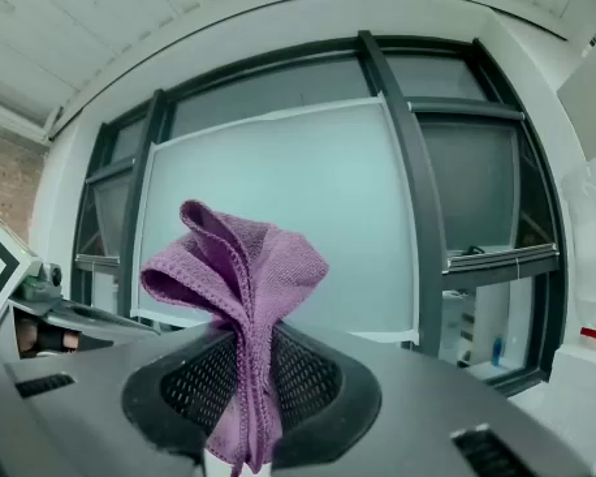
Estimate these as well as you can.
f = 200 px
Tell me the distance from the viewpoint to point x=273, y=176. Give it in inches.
39.5 inches
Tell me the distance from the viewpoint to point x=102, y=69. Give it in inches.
32.0 inches
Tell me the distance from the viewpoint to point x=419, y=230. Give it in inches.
31.1 inches
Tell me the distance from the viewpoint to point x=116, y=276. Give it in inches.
43.6 inches
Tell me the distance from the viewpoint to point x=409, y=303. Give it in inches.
33.1 inches
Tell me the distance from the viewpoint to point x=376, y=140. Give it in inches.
37.2 inches
